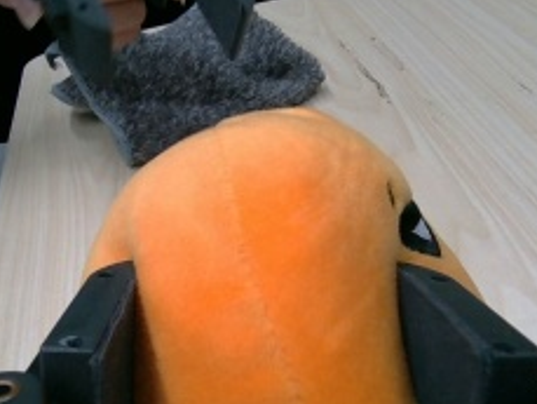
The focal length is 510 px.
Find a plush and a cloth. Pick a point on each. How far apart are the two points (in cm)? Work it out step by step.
Plush: pixel (266, 221), depth ≈ 7.7 cm
Cloth: pixel (179, 88), depth ≈ 32.7 cm
Gap in the image plane ≈ 10.9 cm
Depth gap = 32.7 − 7.7 = 25.0 cm
Straight-line distance = √(gap in the image plane² + depth gap²) = √(10.9² + 25.0²) = 27.3 cm
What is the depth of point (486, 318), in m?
0.074
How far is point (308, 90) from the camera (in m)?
0.341
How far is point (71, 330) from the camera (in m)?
0.071
